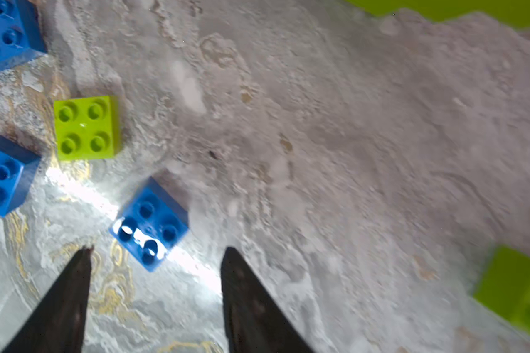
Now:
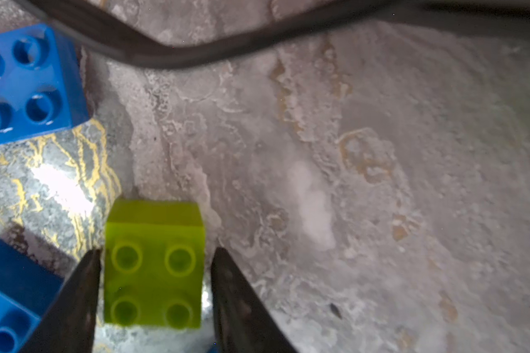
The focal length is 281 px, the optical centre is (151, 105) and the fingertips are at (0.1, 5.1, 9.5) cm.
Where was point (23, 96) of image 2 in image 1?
[0, 33]
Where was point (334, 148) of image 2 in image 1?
[197, 49]
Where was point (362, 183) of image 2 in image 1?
[217, 68]
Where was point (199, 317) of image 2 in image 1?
[109, 145]
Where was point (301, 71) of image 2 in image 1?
[170, 4]
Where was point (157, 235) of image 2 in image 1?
[82, 101]
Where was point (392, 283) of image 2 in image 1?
[246, 131]
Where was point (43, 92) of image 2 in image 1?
[12, 30]
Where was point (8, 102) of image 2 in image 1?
out of view
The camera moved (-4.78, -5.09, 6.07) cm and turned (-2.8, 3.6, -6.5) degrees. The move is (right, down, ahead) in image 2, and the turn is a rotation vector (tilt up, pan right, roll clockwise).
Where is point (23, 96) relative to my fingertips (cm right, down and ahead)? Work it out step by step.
In image 1: (0, 33)
Lens distortion: small
With the camera's turn undone = (0, 33) rotated by (2.8, -3.6, 6.5) degrees = (-16, -3)
Disparity in y = -3 − 96 = -99 px
Pixels from centre = -3 − 105 = -108 px
Depth = (focal length × move down − pixels from centre × move ahead) / disparity = (281 × (-5.09) − (-108) × 6.07) / (-99) = (-1430.29 − (-655.56)) / (-99) = -774.73 / (-99) = 7.8 cm
Right of the camera = (x − centre x) × depth / focal length = (23 − 151) × 7.8 / 281 = -3.6 cm
Down from the camera = (y − centre y) × depth / focal length = (96 − 105) × 7.8 / 281 = -0.2 cm
Offset = (right, down, depth) − fingertips = (-3.6, -0.2, 7.8) − (0.1, 5.1, 9.5) = (-3.7, -5.3, -1.7) cm
Would closing now pinch that exact spot? no
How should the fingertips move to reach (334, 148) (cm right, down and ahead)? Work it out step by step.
In image 1: (197, 49)
Lens distortion: small
With the camera's turn undone = (197, 49) rotated by (2.8, -3.6, 6.5) degrees = (186, 40)
Disparity in x = 186 − 334 = -148 px
Pixels from centre = 186 − 151 = 35 px
Depth = (focal length × move right − pixels from centre × move ahead) / disparity = (281 × (-4.78) − 35 × 6.07) / (-148) = (-1343.18 − 212.45) / (-148) = -1555.63 / (-148) = 10.5 cm
Right of the camera = (x − centre x) × depth / focal length = (334 − 151) × 10.5 / 281 = 6.8 cm
Down from the camera = (y − centre y) × depth / focal length = (148 − 105) × 10.5 / 281 = 1.6 cm
Offset = (right, down, depth) − fingertips = (6.8, 1.6, 10.5) − (0.1, 5.1, 9.5) = (6.7, -3.5, 1.0) cm
Would closing now pinch that exact spot? no
